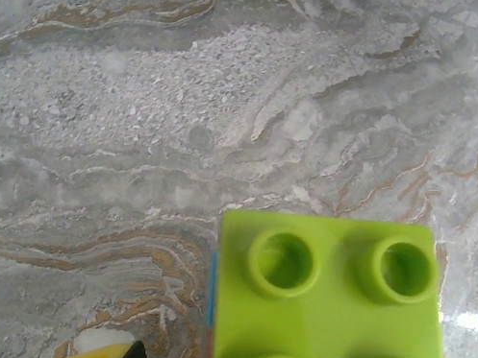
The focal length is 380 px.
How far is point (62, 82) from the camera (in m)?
0.169
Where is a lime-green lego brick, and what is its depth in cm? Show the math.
Position in the image: (326, 300)
Edge pixels: (214, 331), (440, 331)
Size in pixels = 440 − 214 = 226 px
Physical size ≈ 4.1 cm
Depth = focal length × physical size ÷ size in pixels = 380 × 4.1 ÷ 226 = 6.9 cm
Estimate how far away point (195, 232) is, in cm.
15.9
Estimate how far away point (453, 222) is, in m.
0.177
